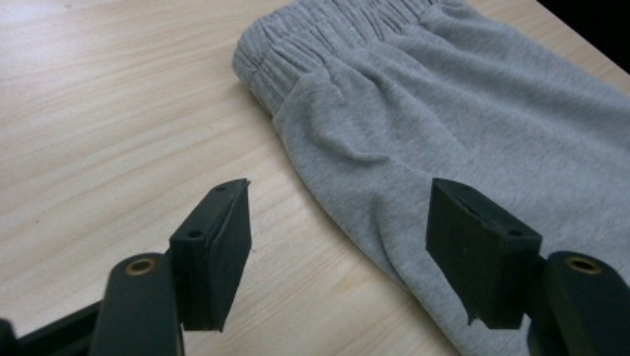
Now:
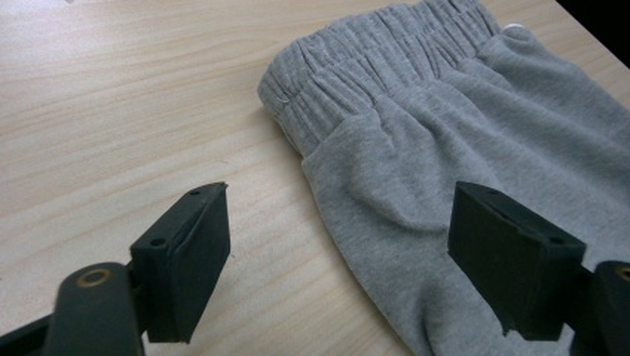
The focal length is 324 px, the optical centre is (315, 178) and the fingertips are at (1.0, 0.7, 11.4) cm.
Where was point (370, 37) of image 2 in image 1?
[320, 12]
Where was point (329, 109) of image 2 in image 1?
[287, 70]
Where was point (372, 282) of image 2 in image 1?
[334, 208]
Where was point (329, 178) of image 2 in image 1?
[293, 129]
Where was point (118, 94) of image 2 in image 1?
[116, 79]
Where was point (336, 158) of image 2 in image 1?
[297, 110]
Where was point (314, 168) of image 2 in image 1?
[281, 122]
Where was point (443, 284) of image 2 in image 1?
[386, 199]
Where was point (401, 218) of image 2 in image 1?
[352, 152]
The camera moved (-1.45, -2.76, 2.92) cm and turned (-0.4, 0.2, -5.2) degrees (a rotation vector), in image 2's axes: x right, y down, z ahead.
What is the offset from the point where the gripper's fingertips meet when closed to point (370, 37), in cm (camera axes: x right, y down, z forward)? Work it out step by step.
Match in image 1: (320, 12)
Lens distortion: small
Without the rotation = (320, 12) rotated by (0.4, -0.2, 5.2) degrees = (334, 10)
Parallax in x = 334 - 370 = -36 px
Pixels from centre = 334 - 315 = 19 px
Depth = (focal length * move right - pixels from centre * move ahead) / parallax = (324 * (-1.45) - 19 * 2.92) / (-36) = (-469.8 - 55.48) / (-36) = -525.28 / (-36) = 14.6 cm
Right of the camera = (x - centre x) * depth / focal length = (370 - 315) * 14.6 / 324 = 2.5 cm
Down from the camera = (y - centre y) * depth / focal length = (37 - 178) * 14.6 / 324 = -6.4 cm
Offset = (right, down, depth) - fingertips = (2.5, -6.4, 14.6) - (1.0, 0.7, 11.4) = (1.5, -7.1, 3.2) cm
Between the fingers? no
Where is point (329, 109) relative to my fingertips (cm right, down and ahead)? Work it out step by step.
Match in image 1: (287, 70)
Lens distortion: small
Without the rotation = (287, 70) rotated by (0.4, -0.2, 5.2) degrees = (296, 65)
Parallax in y = 65 - 109 = -44 px
Pixels from centre = 65 - 178 = -113 px
Depth = (focal length * move down - pixels from centre * move ahead) / parallax = (324 * (-2.76) - (-113) * 2.92) / (-44) = (-894.24 - (-329.96)) / (-44) = -564.28 / (-44) = 12.8 cm
Right of the camera = (x - centre x) * depth / focal length = (329 - 315) * 12.8 / 324 = 0.6 cm
Down from the camera = (y - centre y) * depth / focal length = (109 - 178) * 12.8 / 324 = -2.7 cm
Offset = (right, down, depth) - fingertips = (0.6, -2.7, 12.8) - (1.0, 0.7, 11.4) = (-0.4, -3.4, 1.4) cm
Between the fingers? no
